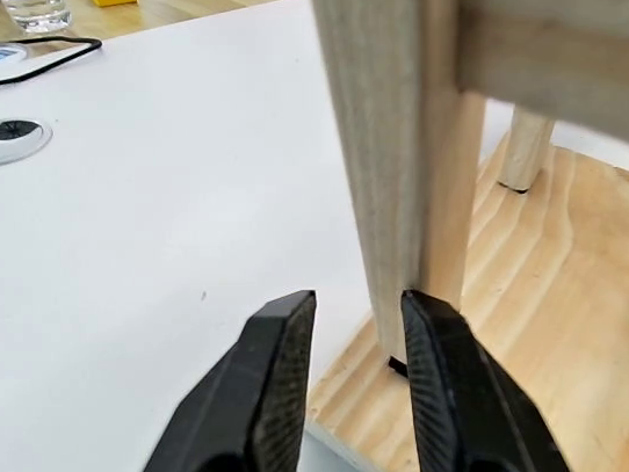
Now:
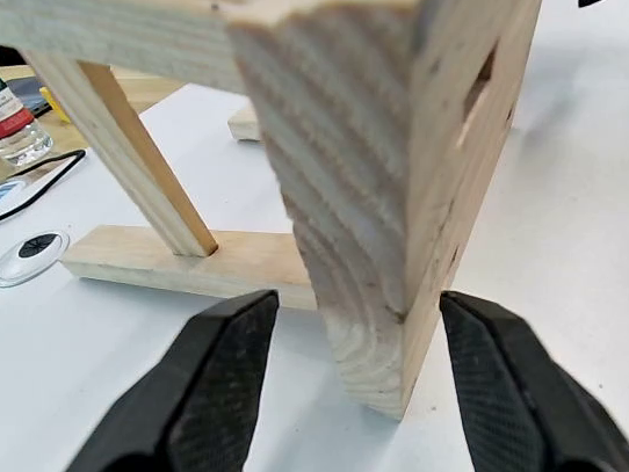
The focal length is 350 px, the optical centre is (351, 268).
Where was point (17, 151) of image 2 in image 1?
[30, 16]
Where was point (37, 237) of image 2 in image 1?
[17, 121]
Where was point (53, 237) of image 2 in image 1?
[35, 127]
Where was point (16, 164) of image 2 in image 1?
[25, 29]
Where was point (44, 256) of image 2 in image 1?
[19, 145]
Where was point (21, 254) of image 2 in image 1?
out of view
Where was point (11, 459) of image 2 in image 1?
out of view
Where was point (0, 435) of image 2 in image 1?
out of view
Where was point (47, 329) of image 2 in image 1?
out of view
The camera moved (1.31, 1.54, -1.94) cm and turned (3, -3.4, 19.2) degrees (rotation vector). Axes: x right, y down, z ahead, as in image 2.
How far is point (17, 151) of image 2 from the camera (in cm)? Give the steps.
Same point in image 1: (30, 16)
Lens distortion: small
Corrected for the turn = (30, 16) rotated by (-3, 3.4, -19.2) degrees = (18, 160)
Parallax in y = 160 − 151 = 9 px, too small to triangulate
Estimated depth ≈ 44.1 cm
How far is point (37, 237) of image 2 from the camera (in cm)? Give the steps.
Same point in image 1: (17, 121)
Lens distortion: small
Corrected for the turn = (17, 121) rotated by (-3, 3.4, -19.2) degrees = (34, 255)
Parallax in y = 255 − 237 = 18 px
Pixels from centre = 255 − 268 = -13 px
Depth = (focal length × move down − pixels from centre × move ahead) / parallax = (350 × 1.54 − (-13) × (-1.94)) / 18 = (539 − 25.22) / 18 = 513.78 / 18 = 28.5 cm
